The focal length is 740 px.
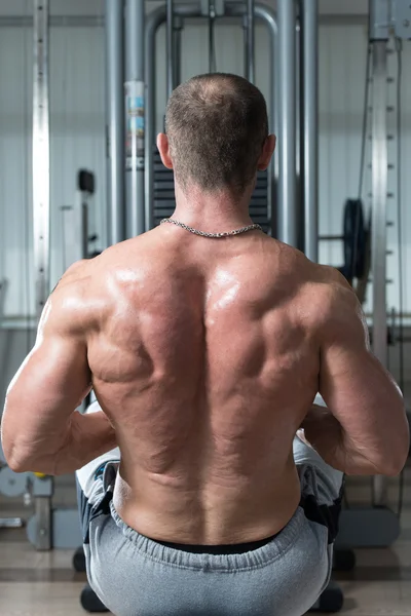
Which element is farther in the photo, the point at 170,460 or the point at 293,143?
the point at 293,143

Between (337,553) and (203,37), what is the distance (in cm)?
440

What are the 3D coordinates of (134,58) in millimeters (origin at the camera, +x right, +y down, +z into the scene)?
(-280, -981, 2916)

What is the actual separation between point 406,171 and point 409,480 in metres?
2.79

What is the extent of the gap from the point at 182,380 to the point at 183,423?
8 centimetres

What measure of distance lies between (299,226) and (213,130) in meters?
1.98

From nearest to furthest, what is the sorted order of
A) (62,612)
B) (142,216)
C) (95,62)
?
1. (62,612)
2. (142,216)
3. (95,62)

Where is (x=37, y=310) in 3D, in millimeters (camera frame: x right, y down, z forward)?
(-680, 10, 3008)

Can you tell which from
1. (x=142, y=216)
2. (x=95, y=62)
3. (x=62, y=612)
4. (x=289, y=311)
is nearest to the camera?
(x=289, y=311)

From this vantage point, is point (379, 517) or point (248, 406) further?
point (379, 517)

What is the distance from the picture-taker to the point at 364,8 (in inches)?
231

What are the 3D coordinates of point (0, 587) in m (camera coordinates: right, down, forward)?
(-0.74, 1.00, 2.67)

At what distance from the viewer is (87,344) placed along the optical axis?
1130 millimetres

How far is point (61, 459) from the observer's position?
1.25m

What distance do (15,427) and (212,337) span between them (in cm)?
35

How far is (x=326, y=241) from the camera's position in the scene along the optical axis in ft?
20.5

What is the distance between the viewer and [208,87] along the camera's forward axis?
1.15m

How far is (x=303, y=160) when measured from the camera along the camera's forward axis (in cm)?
303

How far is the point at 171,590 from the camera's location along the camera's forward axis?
119cm

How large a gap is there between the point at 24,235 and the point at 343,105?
2.83 metres

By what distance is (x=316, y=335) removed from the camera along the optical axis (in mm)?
1115

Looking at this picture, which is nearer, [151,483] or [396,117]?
[151,483]

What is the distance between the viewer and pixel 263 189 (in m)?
2.94
